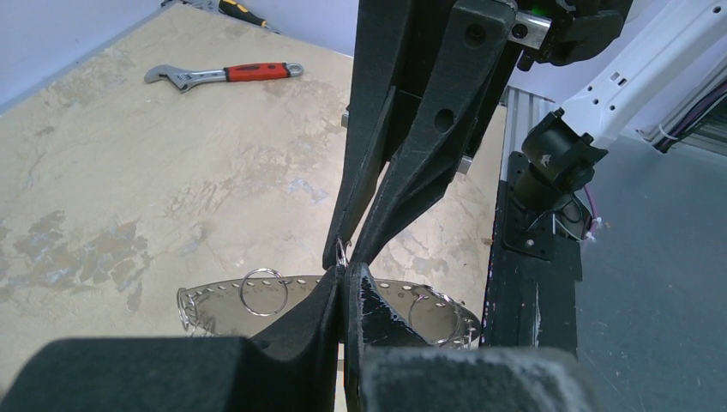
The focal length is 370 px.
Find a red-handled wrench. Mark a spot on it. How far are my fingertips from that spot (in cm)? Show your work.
Where the fingertips would meet: pixel (349, 269), depth ≈ 14.8 cm
Red-handled wrench: pixel (185, 79), depth ≈ 59.6 cm
Ahead = object depth − fingertip depth = 59.6 − 14.8 = 44.8 cm
Right of the fingertips ≈ -29.1 cm
Down from the fingertips ≈ -23.5 cm
Total distance = √(ahead² + right² + down²) = √(44.8² + (-29.1)² + (-23.5)²) = 58.4 cm
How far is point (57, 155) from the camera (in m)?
0.483
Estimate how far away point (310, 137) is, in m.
0.577
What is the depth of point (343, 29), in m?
0.750
